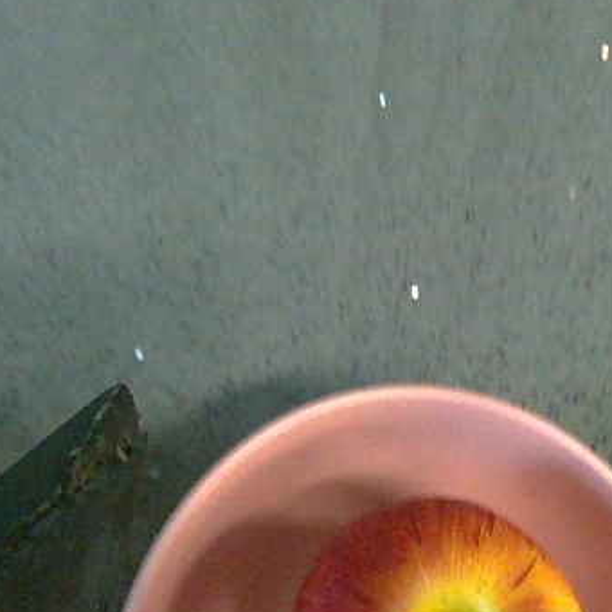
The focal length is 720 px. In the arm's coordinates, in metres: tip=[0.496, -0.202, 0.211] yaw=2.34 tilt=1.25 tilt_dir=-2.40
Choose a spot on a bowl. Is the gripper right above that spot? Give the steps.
Bowl: pixel (261, 503)
Where the gripper would land: (374, 561)
Offset right in the picture ~ -0.026 m
Offset up in the picture ~ 0.019 m
Picture right, in the arm's axes = (cos(yaw), sin(yaw)) = (cos(2.34), sin(2.34)) = (-0.696, 0.718)
Picture up, in the arm's axes = (-sin(yaw), cos(yaw)) = (-0.718, -0.696)
Move = offset right * picture right + offset up * picture up = -0.026 * (-0.696, 0.718) + 0.019 * (-0.718, -0.696) = (0.004, -0.032) m
Target = tip + move = (0.496, -0.202) + (0.004, -0.032) = (0.500, -0.234) m
Length of the move = sqrt(0.004**2 + (-0.032)**2) = 0.032 m
Lined up (within 0.02 m)? 0.032 >= 0.02, so no
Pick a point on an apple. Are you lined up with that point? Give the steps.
Apple: pixel (429, 580)
Where the gripper would land: (374, 561)
Offset right in the picture ~ 0.012 m
Offset up in the picture ~ -0.003 m
Picture right, in the arm's axes = (cos(yaw), sin(yaw)) = (cos(2.34), sin(2.34)) = (-0.696, 0.718)
Picture up, in the arm's axes = (-sin(yaw), cos(yaw)) = (-0.718, -0.696)
Move = offset right * picture right + offset up * picture up = 0.012 * (-0.696, 0.718) + (-0.003) * (-0.718, -0.696) = (-0.006, 0.011) m
Target = tip + move = (0.496, -0.202) + (-0.006, 0.011) = (0.490, -0.191) m
Length of the move = sqrt((-0.006)**2 + 0.011**2) = 0.013 m
Lined up (within 0.02 m)? 0.013 < 0.02, so yes
